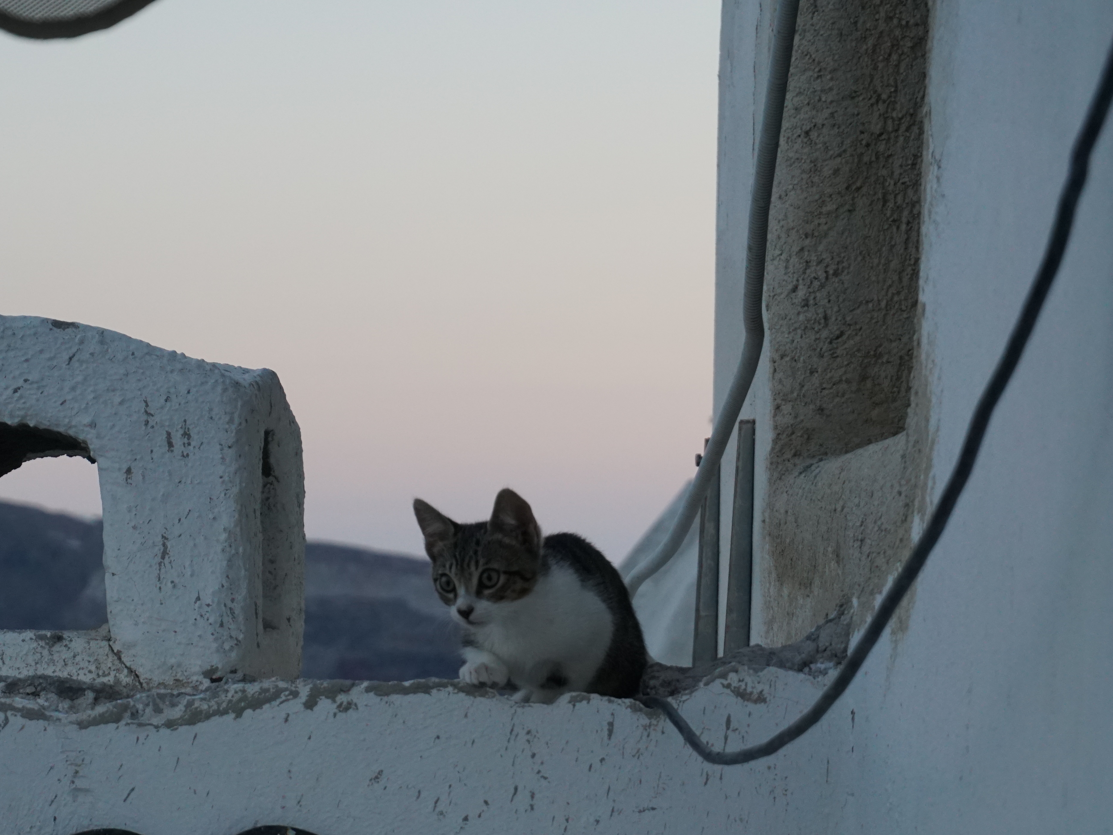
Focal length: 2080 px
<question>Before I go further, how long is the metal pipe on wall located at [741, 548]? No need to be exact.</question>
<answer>roughly 0.3 m</answer>
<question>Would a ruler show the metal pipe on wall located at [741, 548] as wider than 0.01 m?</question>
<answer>yes</answer>
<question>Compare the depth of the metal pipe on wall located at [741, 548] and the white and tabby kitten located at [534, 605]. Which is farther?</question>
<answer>the metal pipe on wall</answer>
